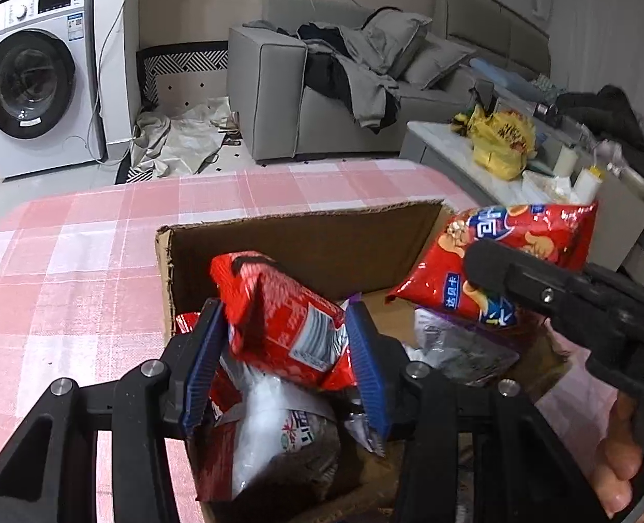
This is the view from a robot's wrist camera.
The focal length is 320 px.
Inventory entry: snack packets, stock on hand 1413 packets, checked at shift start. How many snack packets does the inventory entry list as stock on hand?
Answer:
1413 packets
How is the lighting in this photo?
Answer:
Bright and fairly even indoor light
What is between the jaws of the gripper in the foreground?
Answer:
A red packet with a barcode is between its blue-padded jaws.
Work out how far the surface at (529, 98) is from the camera's viewpoint. Use feet.
Answer:
8.3 feet.
Checking: how far is the open cardboard box seen at (304, 236) from my camera right now? Use feet.
Answer:
0.8 feet.
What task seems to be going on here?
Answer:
Packaged items seem to be being moved into or out of a box on a table with grippers.
The yellow bag seen at (500, 139) and the grey sofa seen at (329, 122): which of them is farther from the lens?
Answer:
The grey sofa.
need distance the surface at (205, 119) to the yellow bag seen at (500, 139)
Use feet.
Answer:
6.4 feet.
